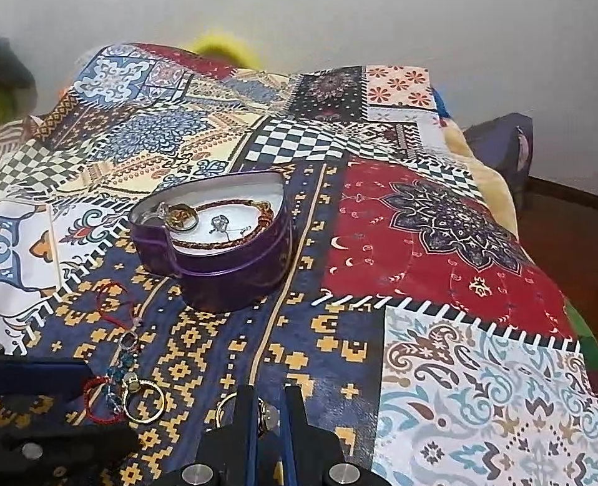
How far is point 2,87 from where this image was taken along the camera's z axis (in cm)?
130.0

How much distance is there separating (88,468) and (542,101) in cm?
179.5

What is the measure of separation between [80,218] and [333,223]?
20.2 cm

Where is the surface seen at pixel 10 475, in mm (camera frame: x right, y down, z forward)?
(-81, 63, 71)

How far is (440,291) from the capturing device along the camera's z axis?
199 millimetres

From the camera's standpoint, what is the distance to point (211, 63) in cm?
80.1

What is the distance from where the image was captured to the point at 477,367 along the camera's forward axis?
0.15 metres

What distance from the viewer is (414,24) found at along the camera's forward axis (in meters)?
1.23

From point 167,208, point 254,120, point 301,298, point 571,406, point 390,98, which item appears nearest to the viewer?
point 571,406

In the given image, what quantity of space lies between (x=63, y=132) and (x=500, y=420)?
657mm

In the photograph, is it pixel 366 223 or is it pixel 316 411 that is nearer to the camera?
pixel 316 411

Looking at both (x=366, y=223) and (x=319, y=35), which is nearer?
(x=366, y=223)

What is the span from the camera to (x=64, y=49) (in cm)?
131.4

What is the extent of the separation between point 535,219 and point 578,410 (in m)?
1.59

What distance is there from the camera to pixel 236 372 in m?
0.16

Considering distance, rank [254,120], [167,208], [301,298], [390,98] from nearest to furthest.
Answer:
1. [301,298]
2. [167,208]
3. [254,120]
4. [390,98]

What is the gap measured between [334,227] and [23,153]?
1.660ft

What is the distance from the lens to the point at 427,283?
20.3 centimetres

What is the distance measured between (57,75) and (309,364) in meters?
1.84

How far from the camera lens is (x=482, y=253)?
22.9 cm

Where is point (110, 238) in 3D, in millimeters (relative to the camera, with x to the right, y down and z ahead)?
(-136, -7, 259)

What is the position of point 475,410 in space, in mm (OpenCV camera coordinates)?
(73, 63, 132)

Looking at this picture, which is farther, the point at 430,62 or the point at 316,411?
the point at 430,62
